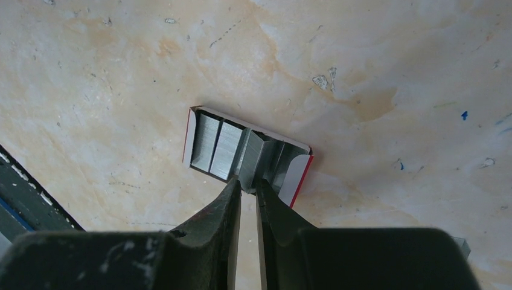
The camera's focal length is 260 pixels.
lateral offset of the small red-edged box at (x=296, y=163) from the gripper fingers (cm)? Answer in JSON. Use signs: + is right. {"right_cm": 2.5}
